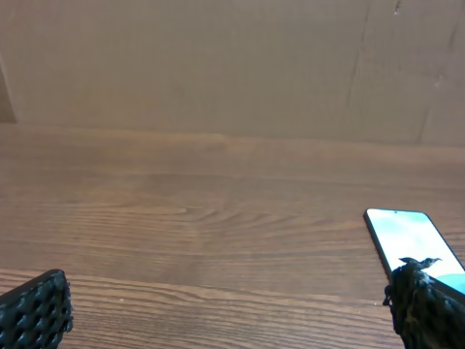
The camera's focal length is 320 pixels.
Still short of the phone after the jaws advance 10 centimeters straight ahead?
yep
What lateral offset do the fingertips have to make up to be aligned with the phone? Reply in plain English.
Measured left/right from the fingertips, the phone sits 21.1 centimeters to the right.
